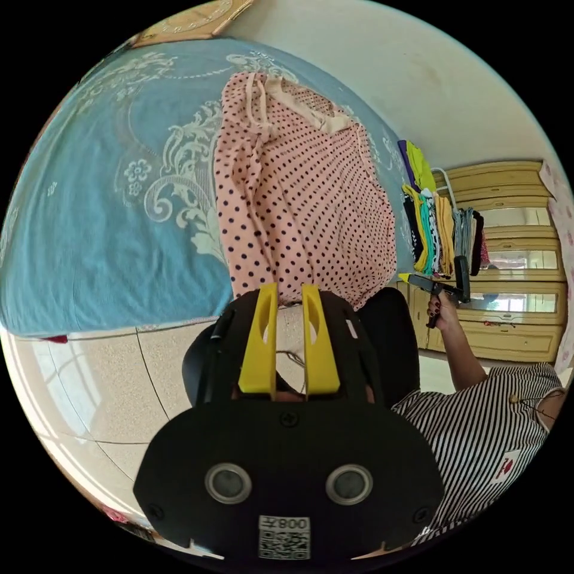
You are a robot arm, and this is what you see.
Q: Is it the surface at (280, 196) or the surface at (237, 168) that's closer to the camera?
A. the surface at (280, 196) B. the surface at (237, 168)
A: B.
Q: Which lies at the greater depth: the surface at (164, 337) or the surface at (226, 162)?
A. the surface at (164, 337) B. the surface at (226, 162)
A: A.
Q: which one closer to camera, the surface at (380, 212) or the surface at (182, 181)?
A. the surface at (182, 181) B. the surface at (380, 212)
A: A.
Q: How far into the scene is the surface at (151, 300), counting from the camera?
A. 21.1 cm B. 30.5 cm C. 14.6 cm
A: C.
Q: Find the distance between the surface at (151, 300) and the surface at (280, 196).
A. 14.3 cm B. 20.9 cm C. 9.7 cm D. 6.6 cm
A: B.
